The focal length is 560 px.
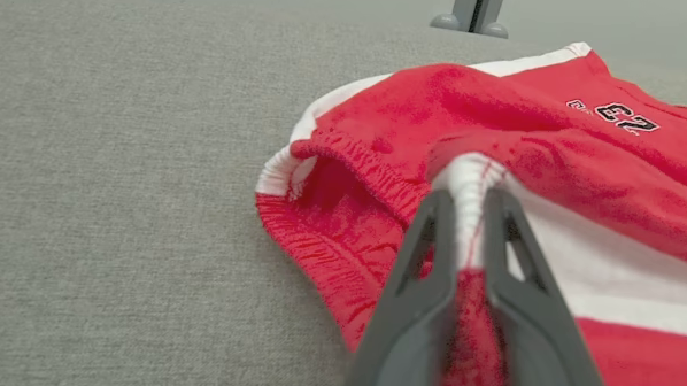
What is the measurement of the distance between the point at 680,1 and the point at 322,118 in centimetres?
70.7

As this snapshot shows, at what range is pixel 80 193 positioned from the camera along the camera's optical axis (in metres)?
0.255

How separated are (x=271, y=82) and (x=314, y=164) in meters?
0.100

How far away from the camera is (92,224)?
24.4 cm

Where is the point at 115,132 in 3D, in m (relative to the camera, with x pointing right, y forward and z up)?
(-0.101, 0.286, 0.028)

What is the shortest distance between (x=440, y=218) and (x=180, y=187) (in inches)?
7.40

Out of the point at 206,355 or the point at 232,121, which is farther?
the point at 232,121

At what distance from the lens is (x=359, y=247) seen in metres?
0.222

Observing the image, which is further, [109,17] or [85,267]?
[109,17]

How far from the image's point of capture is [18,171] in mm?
263

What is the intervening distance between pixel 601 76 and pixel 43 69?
13.27 inches

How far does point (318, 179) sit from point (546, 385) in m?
0.192

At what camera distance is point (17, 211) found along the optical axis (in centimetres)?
24.6

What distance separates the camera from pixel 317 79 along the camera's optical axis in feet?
1.118

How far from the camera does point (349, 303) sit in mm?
199

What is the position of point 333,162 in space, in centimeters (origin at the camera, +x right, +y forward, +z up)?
(-0.3, 24.8, 1.3)

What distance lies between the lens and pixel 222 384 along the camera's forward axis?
201 millimetres

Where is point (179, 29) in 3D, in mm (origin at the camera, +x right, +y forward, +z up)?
(-99, 379, 103)

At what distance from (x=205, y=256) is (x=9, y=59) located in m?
0.173

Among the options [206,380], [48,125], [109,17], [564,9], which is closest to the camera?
[206,380]

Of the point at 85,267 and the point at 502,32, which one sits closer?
the point at 85,267

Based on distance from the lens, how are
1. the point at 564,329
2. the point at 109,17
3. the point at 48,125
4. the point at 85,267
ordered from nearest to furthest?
the point at 564,329 → the point at 85,267 → the point at 48,125 → the point at 109,17

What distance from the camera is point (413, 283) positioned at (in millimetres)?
84
